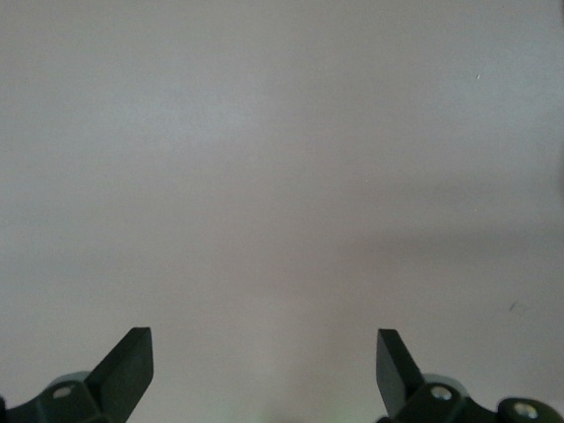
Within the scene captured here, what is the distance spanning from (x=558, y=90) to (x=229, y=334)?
0.66 m

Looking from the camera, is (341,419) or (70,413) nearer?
(70,413)

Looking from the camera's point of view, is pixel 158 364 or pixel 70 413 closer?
pixel 70 413

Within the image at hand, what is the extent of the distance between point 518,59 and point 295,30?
1.114 ft

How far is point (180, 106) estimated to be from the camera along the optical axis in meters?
0.62

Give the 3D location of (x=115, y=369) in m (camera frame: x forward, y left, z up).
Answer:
(0.120, 0.052, -0.050)

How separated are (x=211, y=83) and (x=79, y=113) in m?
0.23

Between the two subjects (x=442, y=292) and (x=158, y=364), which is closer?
(x=442, y=292)

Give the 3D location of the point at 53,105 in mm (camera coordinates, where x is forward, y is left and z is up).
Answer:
(638, 382, 178)

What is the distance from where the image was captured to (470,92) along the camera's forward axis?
22.66 inches

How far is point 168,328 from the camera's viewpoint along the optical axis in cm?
68.9

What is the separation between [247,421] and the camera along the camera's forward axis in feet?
2.32

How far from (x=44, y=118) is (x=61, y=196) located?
133 mm

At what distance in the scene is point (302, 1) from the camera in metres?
0.57

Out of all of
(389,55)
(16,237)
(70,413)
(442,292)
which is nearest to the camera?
(70,413)

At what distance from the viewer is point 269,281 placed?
65.6 cm

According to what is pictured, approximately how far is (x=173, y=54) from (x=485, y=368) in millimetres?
738

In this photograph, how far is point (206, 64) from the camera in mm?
604

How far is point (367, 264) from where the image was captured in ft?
2.08

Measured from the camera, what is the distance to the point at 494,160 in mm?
590

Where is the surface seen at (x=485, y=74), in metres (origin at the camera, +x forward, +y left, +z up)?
(0.569, -0.310, 0.209)

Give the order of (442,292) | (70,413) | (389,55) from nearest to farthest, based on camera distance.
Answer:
(70,413)
(389,55)
(442,292)

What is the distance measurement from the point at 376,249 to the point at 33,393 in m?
0.70
